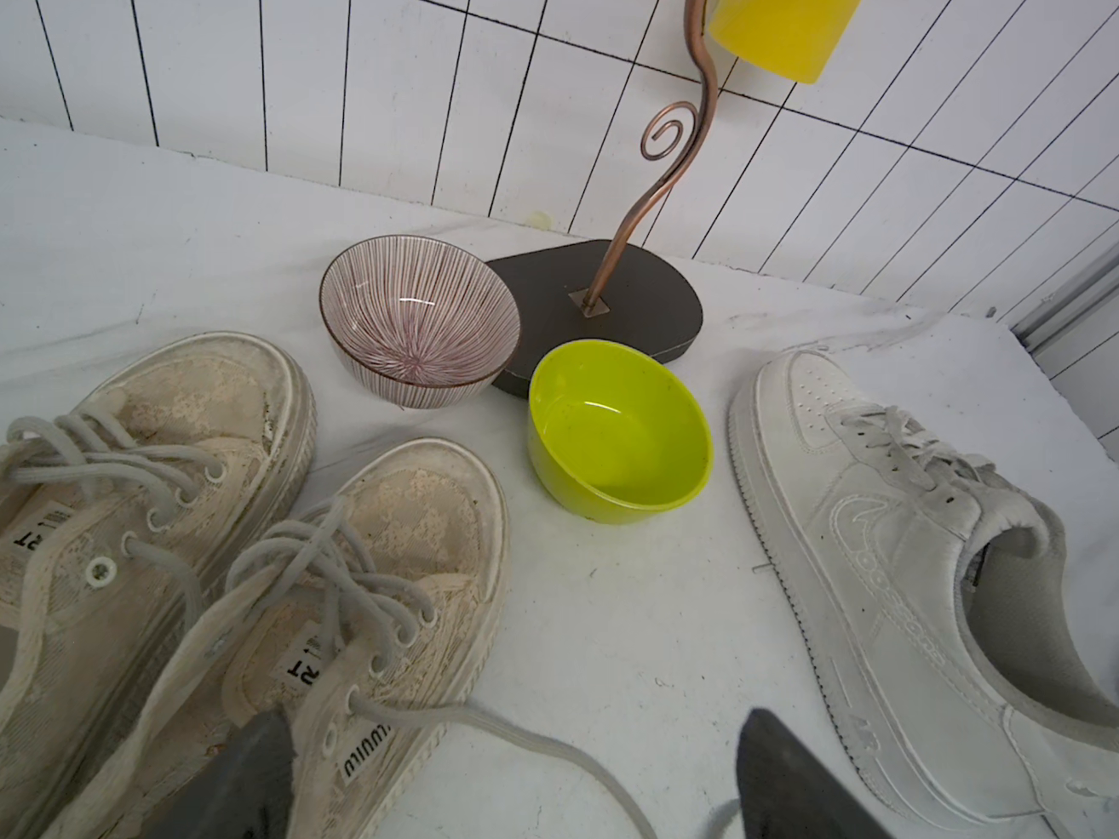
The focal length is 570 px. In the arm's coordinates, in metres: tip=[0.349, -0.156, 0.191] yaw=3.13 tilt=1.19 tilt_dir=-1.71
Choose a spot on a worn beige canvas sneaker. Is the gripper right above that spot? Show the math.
Worn beige canvas sneaker: at (356, 615)
Spot straight below the gripper: (374, 833)
Gap right in the image ≈ -0.020 m
Gap up in the image ≈ 0.054 m
Image right, in the arm's axes = (cos(yaw), sin(yaw)) = (cos(3.13), sin(3.13)) = (-1.000, 0.012)
Image up, in the arm's axes = (-sin(yaw), cos(yaw)) = (-0.012, -1.000)
Move = gap right × image right + gap up × image up = -0.020 × (-1.000, 0.012) + 0.054 × (-0.012, -1.000) = (0.019, -0.054) m
Goal = tip + move = (0.349, -0.156) + (0.019, -0.054) = (0.368, -0.210) m
Length of the move = √(0.019² + (-0.054)²) = 0.057 m
Lined up (within 0.02 m)? 0.057 ≥ 0.02, so no
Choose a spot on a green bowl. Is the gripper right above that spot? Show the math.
Green bowl: at (617, 420)
Spot straight below the gripper: (374, 833)
Gap right in the image ≈ 0.133 m
Gap up in the image ≈ 0.217 m
Image right, in the arm's axes = (cos(yaw), sin(yaw)) = (cos(3.13), sin(3.13)) = (-1.000, 0.012)
Image up, in the arm's axes = (-sin(yaw), cos(yaw)) = (-0.012, -1.000)
Move = gap right × image right + gap up × image up = 0.133 × (-1.000, 0.012) + 0.217 × (-0.012, -1.000) = (-0.136, -0.215) m
Goal = tip + move = (0.349, -0.156) + (-0.136, -0.215) = (0.213, -0.371) m
Length of the move = √((-0.136)² + (-0.215)²) = 0.254 m
Lined up (within 0.02 m)? 0.254 ≥ 0.02, so no
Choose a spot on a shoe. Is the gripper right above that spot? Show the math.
Shoe: at (912, 551)
Spot straight below the gripper: (374, 833)
Gap right in the image ≈ 0.240 m
Gap up in the image ≈ 0.109 m
Image right, in the arm's axes = (cos(yaw), sin(yaw)) = (cos(3.13), sin(3.13)) = (-1.000, 0.012)
Image up, in the arm's axes = (-sin(yaw), cos(yaw)) = (-0.012, -1.000)
Move = gap right × image right + gap up × image up = 0.240 × (-1.000, 0.012) + 0.109 × (-0.012, -1.000) = (-0.241, -0.106) m
Goal = tip + move = (0.349, -0.156) + (-0.241, -0.106) = (0.108, -0.262) m
Length of the move = √((-0.241)² + (-0.106)²) = 0.263 m
Lined up (within 0.02 m)? 0.263 ≥ 0.02, so no
